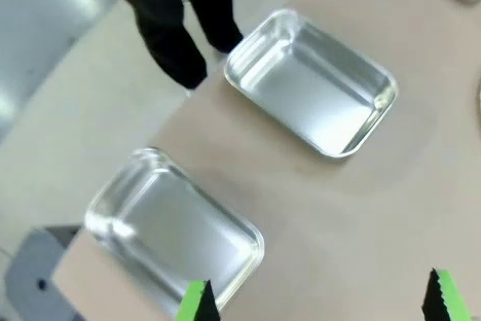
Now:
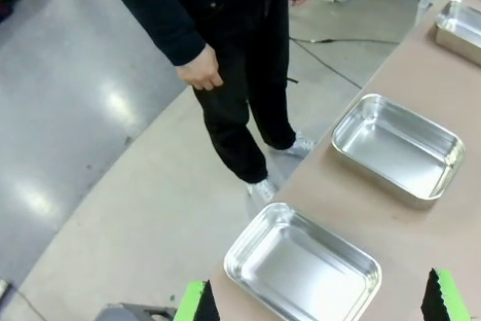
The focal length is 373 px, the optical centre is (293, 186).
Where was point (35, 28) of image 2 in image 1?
out of view
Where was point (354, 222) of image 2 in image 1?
[247, 172]
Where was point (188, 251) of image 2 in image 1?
[124, 161]
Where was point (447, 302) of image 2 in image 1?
on the gripper
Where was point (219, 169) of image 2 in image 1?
[161, 73]
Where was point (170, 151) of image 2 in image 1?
[112, 54]
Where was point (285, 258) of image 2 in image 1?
[162, 211]
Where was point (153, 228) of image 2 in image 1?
[91, 137]
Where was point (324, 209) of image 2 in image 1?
[213, 152]
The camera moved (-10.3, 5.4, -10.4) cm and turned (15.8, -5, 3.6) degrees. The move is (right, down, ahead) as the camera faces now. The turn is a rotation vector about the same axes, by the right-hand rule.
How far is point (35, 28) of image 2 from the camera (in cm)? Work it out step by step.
Same point in image 1: out of view, so can't triangulate
Estimated depth ≈ 247.9 cm
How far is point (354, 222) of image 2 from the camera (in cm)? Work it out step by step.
Same point in image 1: (247, 172)
Lens distortion: small
Without the rotation = (247, 172) rotated by (-15.8, 5, -3.6) degrees = (282, 278)
Disparity in x = 282 − 354 = -72 px
Pixels from centre = 282 − 293 = -11 px
Depth = (focal length × move right − pixels from centre × move ahead) / disparity = (373 × (-10.3) − (-11) × (-10.4)) / (-72) = (-3841.9 − 114.4) / (-72) = -3956.3 / (-72) = 54.9 cm
